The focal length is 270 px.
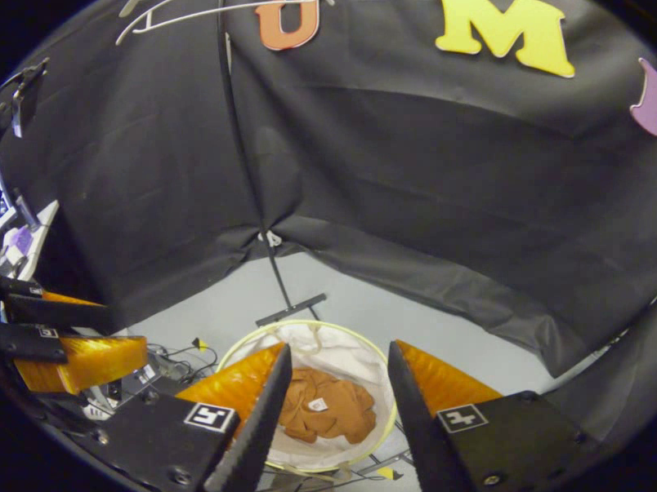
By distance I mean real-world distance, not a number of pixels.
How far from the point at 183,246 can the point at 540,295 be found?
1561 mm

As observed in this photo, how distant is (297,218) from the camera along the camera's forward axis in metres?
1.072

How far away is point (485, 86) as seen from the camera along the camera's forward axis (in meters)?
0.428

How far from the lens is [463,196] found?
2.189 feet

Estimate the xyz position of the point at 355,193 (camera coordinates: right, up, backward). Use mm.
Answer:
(93, 202, -872)

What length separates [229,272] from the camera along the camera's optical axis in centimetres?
120.5

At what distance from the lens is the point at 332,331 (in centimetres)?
48.4

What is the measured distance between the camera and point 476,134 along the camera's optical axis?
531 millimetres

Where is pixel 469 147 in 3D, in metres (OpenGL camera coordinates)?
(0.365, 0.294, -0.567)

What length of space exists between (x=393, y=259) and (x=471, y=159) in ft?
1.565

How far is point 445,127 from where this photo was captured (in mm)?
568

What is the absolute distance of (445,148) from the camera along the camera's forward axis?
0.609m

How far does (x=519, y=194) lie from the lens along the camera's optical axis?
1.834 feet

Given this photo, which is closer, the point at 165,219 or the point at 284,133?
the point at 284,133

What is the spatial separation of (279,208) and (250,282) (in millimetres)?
401

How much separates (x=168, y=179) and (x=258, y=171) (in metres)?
0.398

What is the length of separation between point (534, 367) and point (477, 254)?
49.8 centimetres

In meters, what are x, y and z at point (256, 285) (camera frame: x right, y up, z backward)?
(-0.319, -0.199, -1.107)

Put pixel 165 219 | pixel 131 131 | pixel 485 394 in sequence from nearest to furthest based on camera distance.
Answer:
pixel 485 394, pixel 131 131, pixel 165 219

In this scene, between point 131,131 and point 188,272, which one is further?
point 188,272

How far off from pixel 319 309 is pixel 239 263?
20.79 inches

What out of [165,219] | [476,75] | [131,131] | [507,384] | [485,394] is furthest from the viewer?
[165,219]

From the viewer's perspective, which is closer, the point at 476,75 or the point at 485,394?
the point at 485,394
